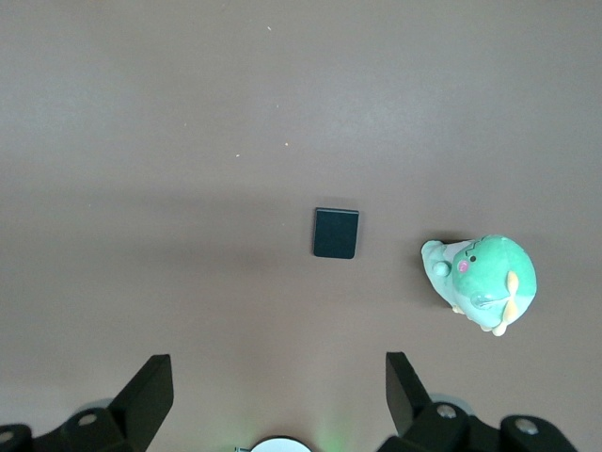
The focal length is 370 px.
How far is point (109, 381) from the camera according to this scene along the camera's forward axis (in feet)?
2.294

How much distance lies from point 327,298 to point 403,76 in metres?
0.392

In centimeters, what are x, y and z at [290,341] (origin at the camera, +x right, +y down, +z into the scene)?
(-2.4, 21.0, 67.2)

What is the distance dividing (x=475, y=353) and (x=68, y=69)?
85.6 centimetres

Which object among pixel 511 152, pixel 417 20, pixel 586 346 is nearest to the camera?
pixel 417 20

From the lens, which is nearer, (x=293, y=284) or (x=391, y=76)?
(x=391, y=76)

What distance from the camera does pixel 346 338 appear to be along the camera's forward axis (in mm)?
668

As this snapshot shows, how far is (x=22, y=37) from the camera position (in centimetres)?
57.4

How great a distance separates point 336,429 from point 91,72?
0.774 metres

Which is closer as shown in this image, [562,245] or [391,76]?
[391,76]

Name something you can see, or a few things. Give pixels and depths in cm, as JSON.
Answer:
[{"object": "brown table", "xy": [188, 141], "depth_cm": 60.2}, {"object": "green plush dinosaur", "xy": [481, 282], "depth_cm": 46.5}]

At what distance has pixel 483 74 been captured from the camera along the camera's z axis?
1.866 feet

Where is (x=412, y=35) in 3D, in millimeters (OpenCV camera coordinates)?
(169, -298, 560)

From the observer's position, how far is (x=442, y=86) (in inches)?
22.58

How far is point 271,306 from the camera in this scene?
659 mm

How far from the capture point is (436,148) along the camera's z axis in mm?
594

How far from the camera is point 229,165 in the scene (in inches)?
23.97

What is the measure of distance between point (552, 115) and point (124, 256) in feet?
2.485
